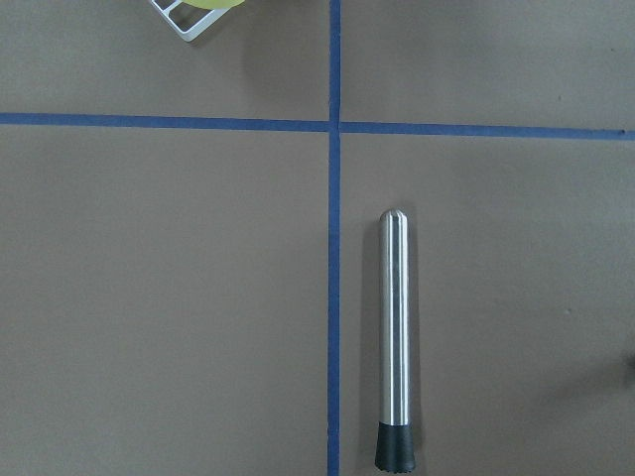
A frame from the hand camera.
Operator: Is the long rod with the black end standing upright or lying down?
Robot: Lying down
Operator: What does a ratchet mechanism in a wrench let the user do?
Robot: Turn a fastener without repositioning the wrench
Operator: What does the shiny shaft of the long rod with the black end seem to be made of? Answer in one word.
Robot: Metal
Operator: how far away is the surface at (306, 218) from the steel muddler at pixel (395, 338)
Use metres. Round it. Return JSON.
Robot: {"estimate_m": 0.12}
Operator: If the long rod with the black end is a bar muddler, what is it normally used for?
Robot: Mashing ingredients for drinks
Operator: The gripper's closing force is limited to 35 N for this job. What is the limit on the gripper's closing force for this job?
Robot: The closing force is limited to 35 N.
